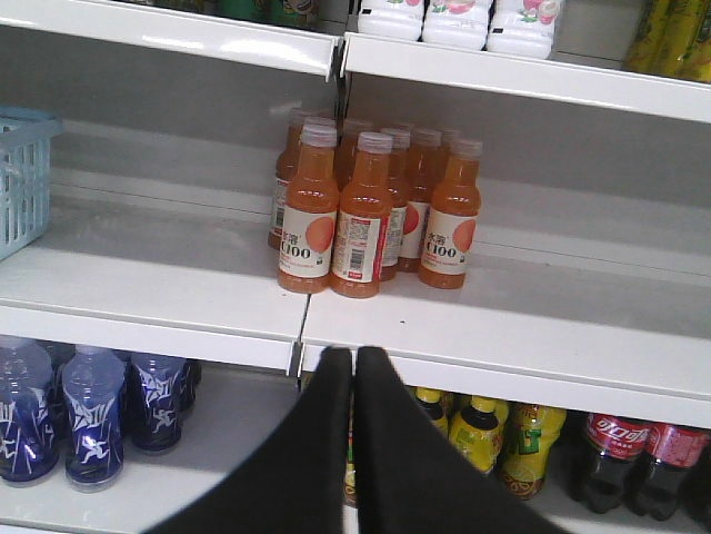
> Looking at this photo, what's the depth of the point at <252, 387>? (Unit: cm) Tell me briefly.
Measured from the camera, the point at <252, 387> is 96.0 cm away.
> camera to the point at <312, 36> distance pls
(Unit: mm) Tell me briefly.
The point at <312, 36> lies at roughly 458 mm from the camera.
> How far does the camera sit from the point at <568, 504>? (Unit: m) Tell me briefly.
The camera is separated from the point at <568, 504> by 0.808 m.
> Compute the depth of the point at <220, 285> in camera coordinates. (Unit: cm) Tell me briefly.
The camera sees the point at <220, 285> at a depth of 65.8 cm.
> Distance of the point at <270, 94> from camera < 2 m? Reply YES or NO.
YES
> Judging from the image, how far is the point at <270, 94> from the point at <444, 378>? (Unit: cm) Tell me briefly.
The point at <444, 378> lies at a distance from the point at <270, 94> of about 48.9 cm.
